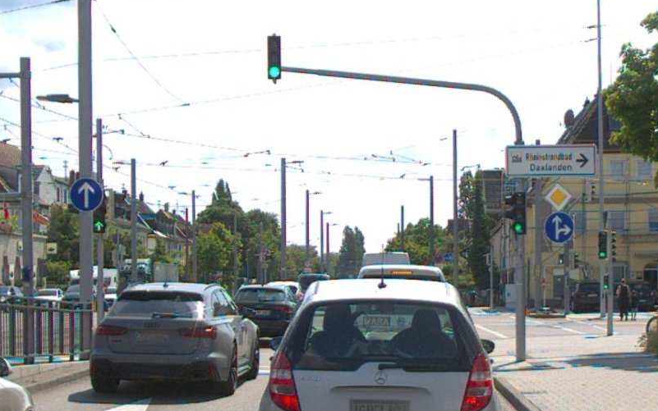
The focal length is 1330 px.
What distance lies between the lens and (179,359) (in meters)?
17.1

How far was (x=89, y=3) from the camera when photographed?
2456 cm

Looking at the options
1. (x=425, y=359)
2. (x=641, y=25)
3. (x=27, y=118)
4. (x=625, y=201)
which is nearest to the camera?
(x=425, y=359)

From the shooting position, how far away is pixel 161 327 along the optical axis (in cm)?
1719

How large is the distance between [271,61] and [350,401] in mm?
17921

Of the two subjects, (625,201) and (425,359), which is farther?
(625,201)

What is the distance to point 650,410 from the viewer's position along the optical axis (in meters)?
14.7

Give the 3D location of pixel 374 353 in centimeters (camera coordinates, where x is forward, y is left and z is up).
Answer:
(943, -32, -101)

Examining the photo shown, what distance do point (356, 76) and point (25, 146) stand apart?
313 inches

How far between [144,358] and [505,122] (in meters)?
11.3

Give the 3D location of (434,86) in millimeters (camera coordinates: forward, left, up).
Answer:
(26536, -2110, 2252)

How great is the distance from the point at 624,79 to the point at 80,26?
37.5ft

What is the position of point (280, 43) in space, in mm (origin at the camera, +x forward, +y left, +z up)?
(26277, 939, 3016)

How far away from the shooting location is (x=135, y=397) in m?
17.6

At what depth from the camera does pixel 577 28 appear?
104ft

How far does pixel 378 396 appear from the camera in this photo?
8828 mm

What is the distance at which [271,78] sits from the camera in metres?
26.2

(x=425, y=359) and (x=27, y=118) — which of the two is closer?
(x=425, y=359)

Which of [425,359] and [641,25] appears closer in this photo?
[425,359]

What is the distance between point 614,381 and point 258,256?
5513 centimetres

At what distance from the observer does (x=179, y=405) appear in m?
16.5

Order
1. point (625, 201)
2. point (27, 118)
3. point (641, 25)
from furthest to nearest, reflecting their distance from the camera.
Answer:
point (625, 201)
point (641, 25)
point (27, 118)

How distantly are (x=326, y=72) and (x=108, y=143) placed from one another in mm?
4714
